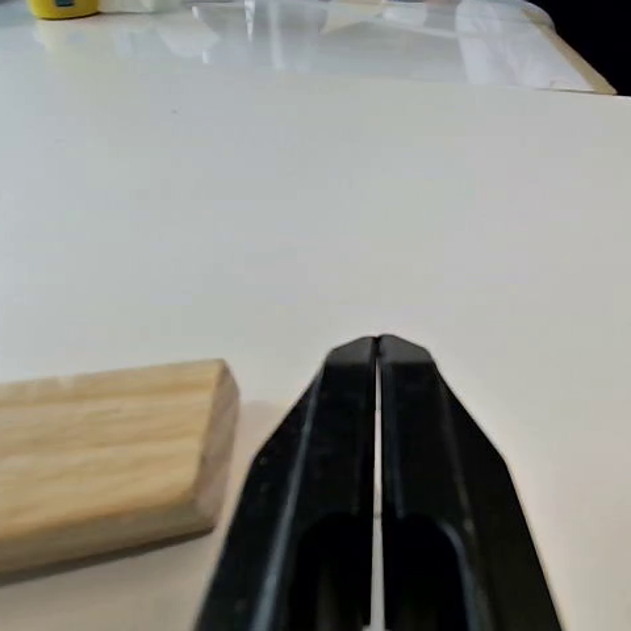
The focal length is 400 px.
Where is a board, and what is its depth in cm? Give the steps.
Position in the image: (84, 466)
Opposite edges: (76, 376), (96, 554)
Size in pixels = √((96 - 76)² + (554 - 376)²) = 179 px
Real size ≈ 4.2 cm
Depth = focal length · real size / size in pixels = 400 · 4.2 / 179 = 9.4 cm
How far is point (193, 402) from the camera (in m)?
0.10
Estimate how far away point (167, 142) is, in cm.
21.7
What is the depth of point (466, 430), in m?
0.07
